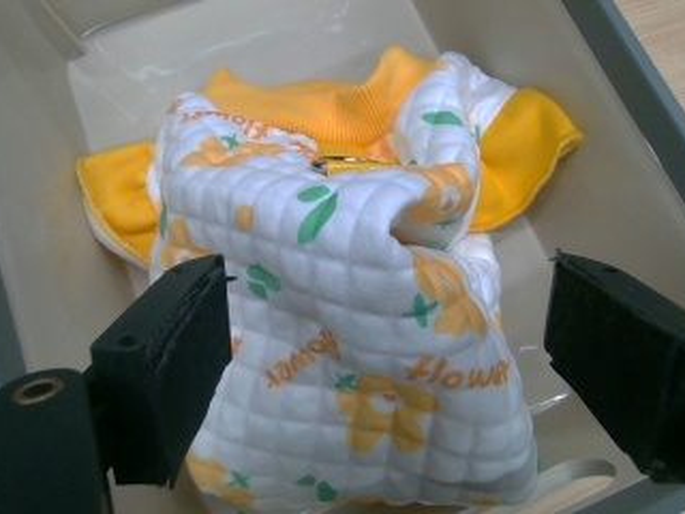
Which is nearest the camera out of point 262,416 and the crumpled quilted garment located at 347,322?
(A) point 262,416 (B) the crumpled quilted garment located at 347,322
(B)
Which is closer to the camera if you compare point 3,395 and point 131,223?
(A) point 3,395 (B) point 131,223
(A)
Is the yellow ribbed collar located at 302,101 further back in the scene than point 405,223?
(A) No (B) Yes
(B)
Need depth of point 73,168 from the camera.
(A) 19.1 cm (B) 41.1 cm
(A)
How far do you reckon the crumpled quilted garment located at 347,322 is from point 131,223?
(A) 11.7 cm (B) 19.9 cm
(A)
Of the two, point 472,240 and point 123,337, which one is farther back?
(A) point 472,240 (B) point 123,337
(A)
